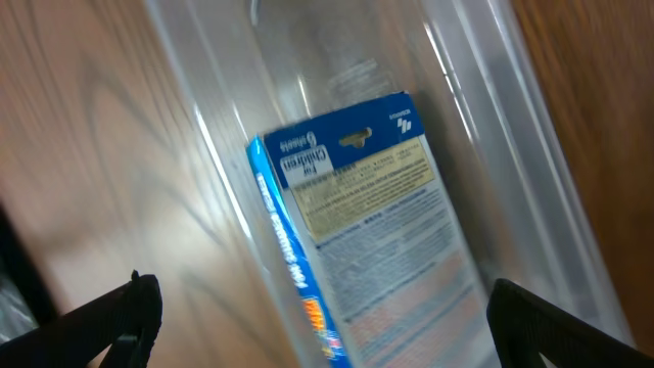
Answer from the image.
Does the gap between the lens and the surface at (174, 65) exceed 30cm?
no
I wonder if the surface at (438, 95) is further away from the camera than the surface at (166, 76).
no
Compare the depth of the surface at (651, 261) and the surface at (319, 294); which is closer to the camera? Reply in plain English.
That's the surface at (319, 294).
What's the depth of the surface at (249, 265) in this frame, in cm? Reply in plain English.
Looks like 26.8cm.
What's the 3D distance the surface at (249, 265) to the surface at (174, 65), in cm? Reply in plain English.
~16.7cm
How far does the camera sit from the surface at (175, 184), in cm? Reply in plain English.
I'd say 27.1cm.
